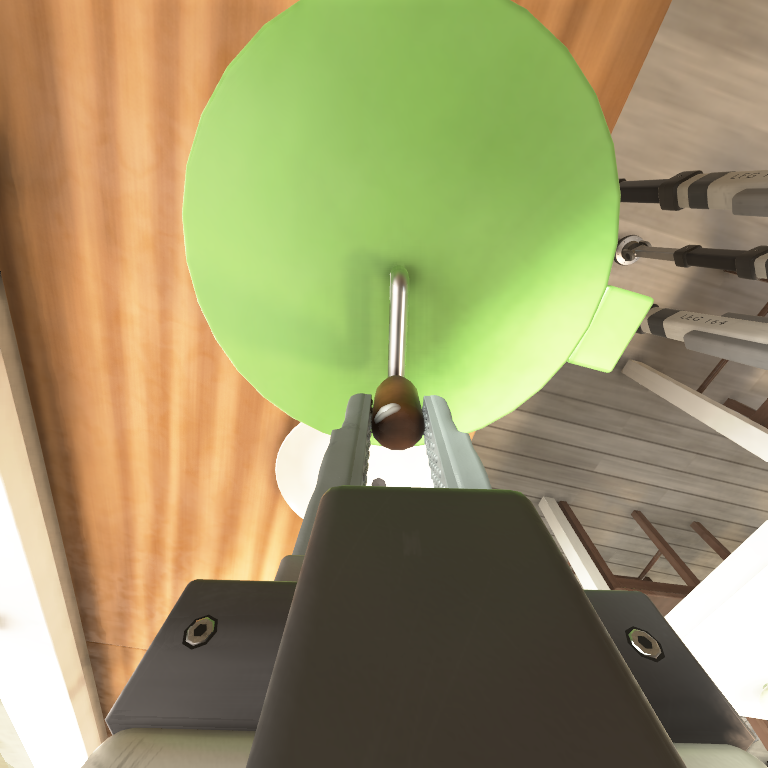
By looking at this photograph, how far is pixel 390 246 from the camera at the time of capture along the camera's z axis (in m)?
0.179

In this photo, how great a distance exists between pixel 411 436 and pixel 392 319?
63 mm

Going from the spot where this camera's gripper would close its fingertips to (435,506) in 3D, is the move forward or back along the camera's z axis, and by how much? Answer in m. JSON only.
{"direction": "back", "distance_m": 0.123}

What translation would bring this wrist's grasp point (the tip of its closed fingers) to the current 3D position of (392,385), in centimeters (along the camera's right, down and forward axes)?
(-0.2, -1.2, -0.3)

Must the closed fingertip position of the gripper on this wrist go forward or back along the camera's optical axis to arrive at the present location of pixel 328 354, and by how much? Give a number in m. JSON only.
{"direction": "forward", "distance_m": 0.039}

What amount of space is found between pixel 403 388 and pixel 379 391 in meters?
0.014

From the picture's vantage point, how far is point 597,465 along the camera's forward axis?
5.061 feet

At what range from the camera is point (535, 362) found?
20.7cm

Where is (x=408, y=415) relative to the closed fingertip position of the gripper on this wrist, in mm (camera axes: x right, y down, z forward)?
(4, 1, -23)

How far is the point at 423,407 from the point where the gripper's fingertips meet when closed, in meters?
0.016

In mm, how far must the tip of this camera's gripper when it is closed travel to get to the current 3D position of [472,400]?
74

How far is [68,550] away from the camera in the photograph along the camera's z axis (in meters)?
0.502

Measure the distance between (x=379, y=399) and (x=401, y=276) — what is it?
6.3 cm

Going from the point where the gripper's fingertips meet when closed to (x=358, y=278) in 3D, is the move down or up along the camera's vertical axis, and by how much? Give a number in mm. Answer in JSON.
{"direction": "up", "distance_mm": 73}

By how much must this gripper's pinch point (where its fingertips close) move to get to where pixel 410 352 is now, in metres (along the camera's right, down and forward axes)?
(0.010, -0.033, 0.037)

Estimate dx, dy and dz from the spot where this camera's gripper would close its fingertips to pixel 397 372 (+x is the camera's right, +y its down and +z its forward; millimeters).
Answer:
(1, -19, 16)

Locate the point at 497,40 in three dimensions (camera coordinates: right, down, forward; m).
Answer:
(0.050, -0.150, 0.143)

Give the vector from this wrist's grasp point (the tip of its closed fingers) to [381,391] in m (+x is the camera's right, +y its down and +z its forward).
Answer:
(-0.008, -0.009, -0.003)

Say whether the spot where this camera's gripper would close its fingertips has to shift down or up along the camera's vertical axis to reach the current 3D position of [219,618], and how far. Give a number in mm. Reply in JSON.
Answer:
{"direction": "down", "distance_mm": 24}

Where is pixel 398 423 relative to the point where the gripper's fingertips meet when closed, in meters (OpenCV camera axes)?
(0.000, 0.005, -0.022)
